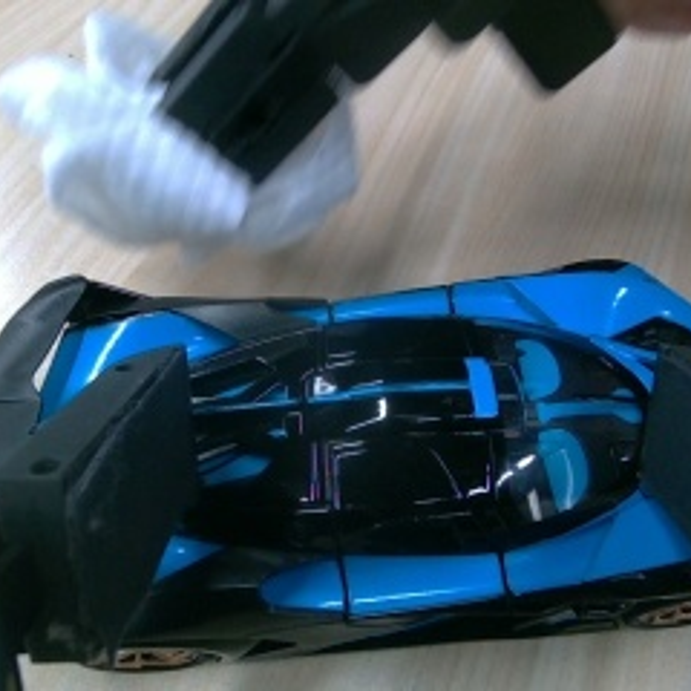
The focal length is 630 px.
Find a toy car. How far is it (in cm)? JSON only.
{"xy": [421, 511], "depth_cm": 8.8}
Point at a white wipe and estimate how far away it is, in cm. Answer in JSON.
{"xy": [142, 179], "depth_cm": 11.2}
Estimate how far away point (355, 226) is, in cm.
17.4
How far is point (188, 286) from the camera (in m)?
0.165
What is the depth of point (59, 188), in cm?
11.5
